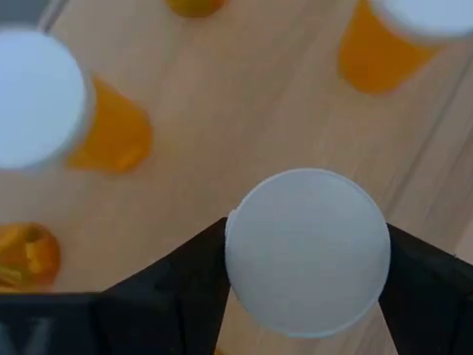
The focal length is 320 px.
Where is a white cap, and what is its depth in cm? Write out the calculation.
Position in the image: (24, 88)
Edge pixels: (25, 29), (25, 167)
Size in pixels = 167 - 29 = 138 px
Physical size ~ 4.4 cm
Depth = focal length * physical size / size in pixels = 320 * 4.4 / 138 = 10.2 cm
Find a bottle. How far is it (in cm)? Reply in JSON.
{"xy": [401, 30], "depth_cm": 10.2}
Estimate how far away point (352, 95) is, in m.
0.17
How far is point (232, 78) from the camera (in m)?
0.17
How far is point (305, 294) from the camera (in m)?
0.08
